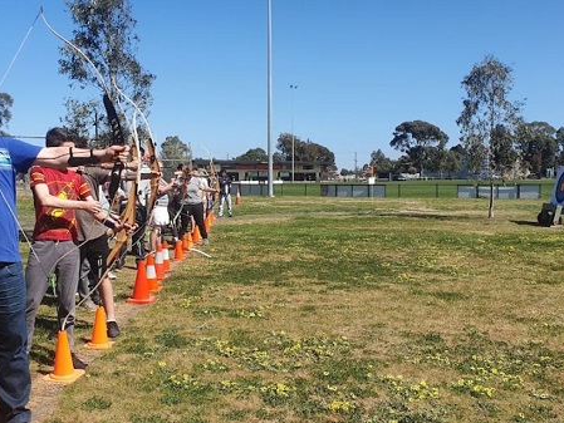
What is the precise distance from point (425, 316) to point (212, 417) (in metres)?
3.64

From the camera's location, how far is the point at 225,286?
919 cm

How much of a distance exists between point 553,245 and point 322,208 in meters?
15.7

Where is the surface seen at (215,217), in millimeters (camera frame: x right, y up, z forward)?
(-2473, -235, 23080)

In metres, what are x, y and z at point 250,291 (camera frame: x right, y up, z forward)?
(-0.44, -1.14, 8.79)

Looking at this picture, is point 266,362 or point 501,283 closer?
point 266,362

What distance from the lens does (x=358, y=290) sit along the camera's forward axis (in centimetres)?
888

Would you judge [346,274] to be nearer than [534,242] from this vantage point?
Yes

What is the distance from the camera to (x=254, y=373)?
5257 mm

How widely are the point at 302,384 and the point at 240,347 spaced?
1.21 m

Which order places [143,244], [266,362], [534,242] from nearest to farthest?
1. [266,362]
2. [143,244]
3. [534,242]

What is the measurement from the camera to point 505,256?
12483 millimetres

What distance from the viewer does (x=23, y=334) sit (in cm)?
383

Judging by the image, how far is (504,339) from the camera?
20.6 feet

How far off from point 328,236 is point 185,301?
8592 mm

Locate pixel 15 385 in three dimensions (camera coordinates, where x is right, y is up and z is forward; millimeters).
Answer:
(-1652, -1084, 3882)

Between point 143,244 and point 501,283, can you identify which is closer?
point 501,283

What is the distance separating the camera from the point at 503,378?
507 centimetres

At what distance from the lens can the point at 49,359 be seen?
561 cm

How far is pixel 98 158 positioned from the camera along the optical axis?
3.96 metres

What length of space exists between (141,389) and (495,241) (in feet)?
39.8

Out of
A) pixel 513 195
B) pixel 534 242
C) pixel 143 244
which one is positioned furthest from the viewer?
pixel 513 195

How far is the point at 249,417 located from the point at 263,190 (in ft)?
138
